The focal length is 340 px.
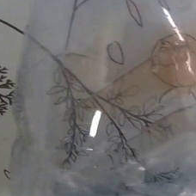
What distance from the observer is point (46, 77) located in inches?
3.67

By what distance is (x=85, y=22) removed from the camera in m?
0.088

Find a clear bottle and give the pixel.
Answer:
(147, 155)

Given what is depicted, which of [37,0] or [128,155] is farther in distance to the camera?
[128,155]

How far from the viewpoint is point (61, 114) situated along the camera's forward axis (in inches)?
3.90

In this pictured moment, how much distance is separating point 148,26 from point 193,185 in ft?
0.177

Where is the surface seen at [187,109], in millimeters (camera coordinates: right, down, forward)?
(29, 4, 107)

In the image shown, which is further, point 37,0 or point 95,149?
point 95,149

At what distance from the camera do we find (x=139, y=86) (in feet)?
0.327

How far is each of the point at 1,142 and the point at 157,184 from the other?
4.8 centimetres

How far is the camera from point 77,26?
0.089 metres

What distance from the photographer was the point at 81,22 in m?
0.088

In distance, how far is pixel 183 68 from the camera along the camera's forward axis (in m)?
0.100

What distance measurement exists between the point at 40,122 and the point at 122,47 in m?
0.031

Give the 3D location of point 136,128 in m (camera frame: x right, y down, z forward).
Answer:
(0.012, 0.010, 0.106)

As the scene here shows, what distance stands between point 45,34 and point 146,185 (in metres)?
0.054

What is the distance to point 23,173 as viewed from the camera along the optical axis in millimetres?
105
